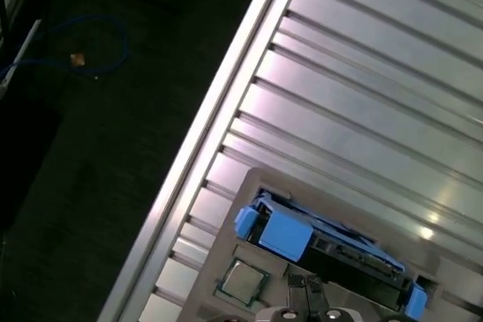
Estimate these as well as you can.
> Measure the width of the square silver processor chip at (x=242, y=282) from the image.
3.6 cm
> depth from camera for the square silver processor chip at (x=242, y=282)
33.6 cm
